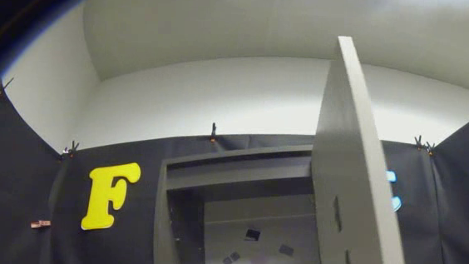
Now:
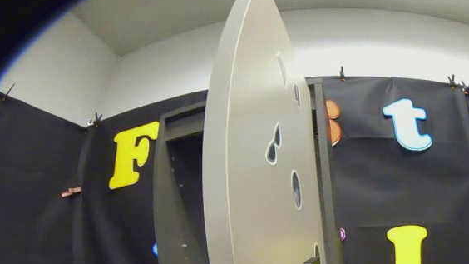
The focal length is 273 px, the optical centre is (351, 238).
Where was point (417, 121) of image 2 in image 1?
[387, 182]
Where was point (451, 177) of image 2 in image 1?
[417, 235]
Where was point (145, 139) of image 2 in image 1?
[122, 181]
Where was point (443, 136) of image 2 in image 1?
[410, 197]
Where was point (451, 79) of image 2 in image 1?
[417, 140]
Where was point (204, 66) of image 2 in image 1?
[188, 109]
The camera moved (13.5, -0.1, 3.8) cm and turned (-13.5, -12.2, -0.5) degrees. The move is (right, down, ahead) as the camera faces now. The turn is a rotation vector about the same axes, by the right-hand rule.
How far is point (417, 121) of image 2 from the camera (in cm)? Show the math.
Match in image 1: (387, 182)
Lens distortion: too large to triangulate
Estimated depth ≈ 100.8 cm
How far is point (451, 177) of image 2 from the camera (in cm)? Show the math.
Match in image 1: (417, 235)
Lens distortion: too large to triangulate
Estimated depth ≈ 103.3 cm
